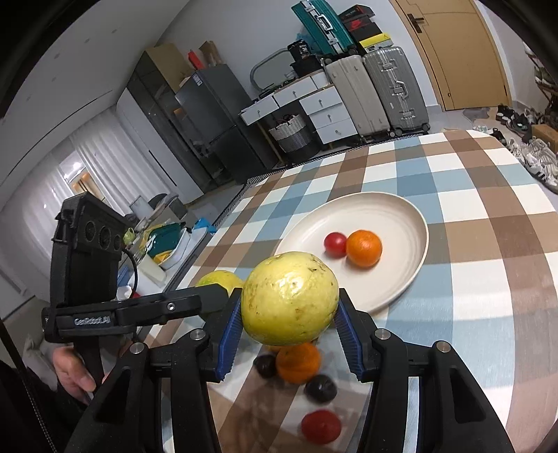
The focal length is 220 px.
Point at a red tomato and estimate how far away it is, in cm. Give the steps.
Pixel: (334, 244)
Edge pixels: (335, 232), (335, 258)
Span in pixels = 258 - 232 = 26 px
Real span ≈ 3.5 cm
Depth = focal length × real span / span in pixels = 220 × 3.5 / 26 = 29.6 cm
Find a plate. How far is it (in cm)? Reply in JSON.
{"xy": [394, 213], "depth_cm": 28.4}
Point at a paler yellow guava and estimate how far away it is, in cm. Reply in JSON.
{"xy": [289, 300], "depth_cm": 9.7}
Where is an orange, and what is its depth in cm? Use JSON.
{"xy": [364, 247], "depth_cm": 23.6}
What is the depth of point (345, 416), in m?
0.141
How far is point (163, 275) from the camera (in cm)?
81.2
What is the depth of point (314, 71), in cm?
153.2
